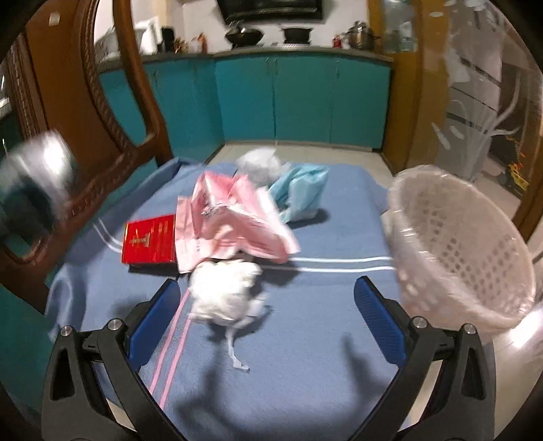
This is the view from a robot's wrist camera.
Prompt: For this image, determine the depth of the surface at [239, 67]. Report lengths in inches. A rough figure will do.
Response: Close to 46 inches.

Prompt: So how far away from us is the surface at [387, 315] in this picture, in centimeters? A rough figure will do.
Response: Its depth is about 7 centimeters.

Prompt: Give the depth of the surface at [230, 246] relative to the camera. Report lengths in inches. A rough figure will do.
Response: Close to 7 inches.

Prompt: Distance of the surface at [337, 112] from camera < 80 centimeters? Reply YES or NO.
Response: NO

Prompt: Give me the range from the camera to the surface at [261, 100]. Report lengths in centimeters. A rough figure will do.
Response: Depth: 133 centimeters.

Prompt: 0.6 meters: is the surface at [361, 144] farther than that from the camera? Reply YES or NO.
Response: YES

